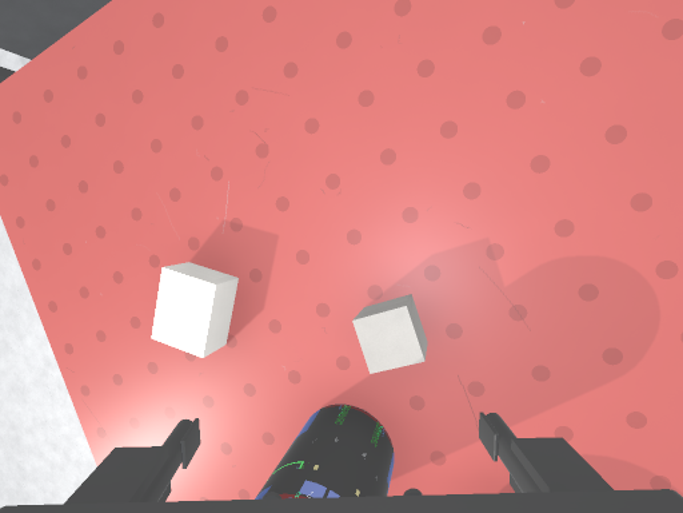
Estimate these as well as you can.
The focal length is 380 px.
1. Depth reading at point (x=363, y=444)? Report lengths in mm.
About 248 millimeters
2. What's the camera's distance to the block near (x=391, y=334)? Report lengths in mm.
About 238 millimeters
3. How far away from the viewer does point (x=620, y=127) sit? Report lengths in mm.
About 225 millimeters
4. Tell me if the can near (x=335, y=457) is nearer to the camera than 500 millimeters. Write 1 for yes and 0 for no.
1
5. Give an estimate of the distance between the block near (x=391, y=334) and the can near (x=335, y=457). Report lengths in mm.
About 80 millimeters
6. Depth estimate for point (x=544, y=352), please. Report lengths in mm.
About 249 millimeters
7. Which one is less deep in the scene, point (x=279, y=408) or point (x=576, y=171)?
Point (x=576, y=171)
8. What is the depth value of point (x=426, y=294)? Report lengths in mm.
About 266 millimeters
